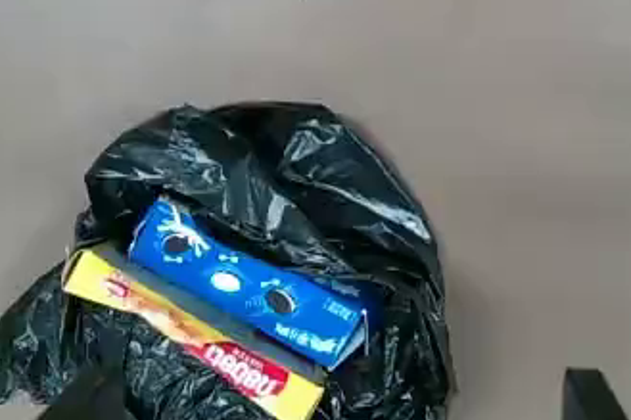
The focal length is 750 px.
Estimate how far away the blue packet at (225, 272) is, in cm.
55.4
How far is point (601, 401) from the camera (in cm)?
12.2
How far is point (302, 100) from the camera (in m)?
0.583
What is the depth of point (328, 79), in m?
0.579
